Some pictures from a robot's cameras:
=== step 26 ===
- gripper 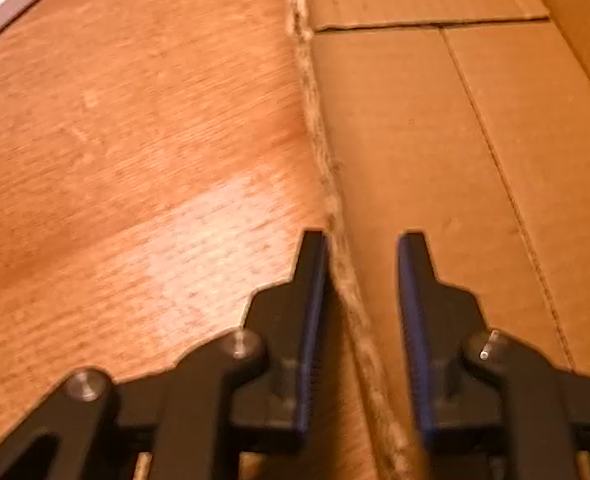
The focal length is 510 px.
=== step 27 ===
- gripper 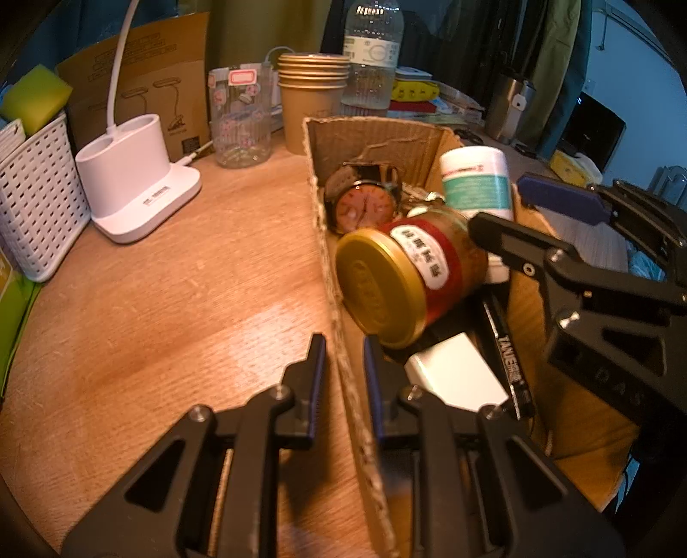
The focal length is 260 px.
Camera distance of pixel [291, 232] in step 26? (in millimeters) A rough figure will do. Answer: 141 millimeters
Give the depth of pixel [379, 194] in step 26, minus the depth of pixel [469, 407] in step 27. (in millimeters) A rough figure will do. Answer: 55 millimeters
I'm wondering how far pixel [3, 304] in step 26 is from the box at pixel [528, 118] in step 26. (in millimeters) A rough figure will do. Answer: 177 millimeters
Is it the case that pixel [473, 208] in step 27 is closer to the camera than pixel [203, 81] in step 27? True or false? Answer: True
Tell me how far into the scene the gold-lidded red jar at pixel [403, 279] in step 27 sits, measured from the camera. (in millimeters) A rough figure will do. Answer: 97 millimeters
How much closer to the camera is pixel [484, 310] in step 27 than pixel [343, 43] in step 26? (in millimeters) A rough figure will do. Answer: 37 millimeters
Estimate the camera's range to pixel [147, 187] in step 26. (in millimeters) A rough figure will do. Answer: 146 millimeters
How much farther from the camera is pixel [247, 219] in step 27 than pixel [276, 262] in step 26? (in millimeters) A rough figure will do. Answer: 50 millimeters
